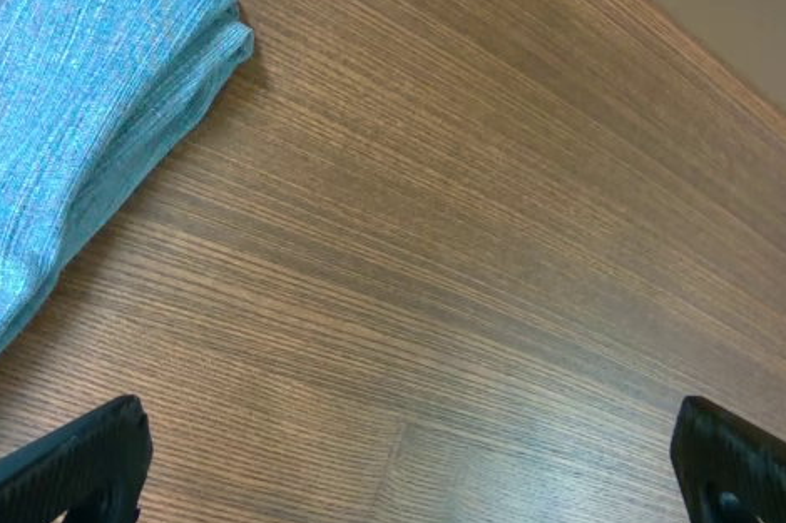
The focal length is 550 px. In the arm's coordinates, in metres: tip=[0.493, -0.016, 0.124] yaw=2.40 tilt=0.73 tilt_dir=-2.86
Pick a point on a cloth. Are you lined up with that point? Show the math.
Cloth: pixel (67, 37)
Spot straight below the gripper: (268, 359)
Gap right in the image: about -0.074 m
Gap up in the image: about 0.103 m
Image right, in the arm's axes = (cos(yaw), sin(yaw)) = (cos(2.40), sin(2.40)) = (-0.737, 0.675)
Image up, in the arm's axes = (-sin(yaw), cos(yaw)) = (-0.675, -0.737)
Move = gap right * image right + gap up * image up = -0.074 * (-0.737, 0.675) + 0.103 * (-0.675, -0.737) = (-0.015, -0.126) m
Goal = tip + move = (0.493, -0.016) + (-0.015, -0.126) = (0.478, -0.142) m
Distance to move = sqrt((-0.015)^2 + (-0.126)^2) = 0.127 m
Lined up (within 0.02 m)? 0.127 >= 0.02, so no
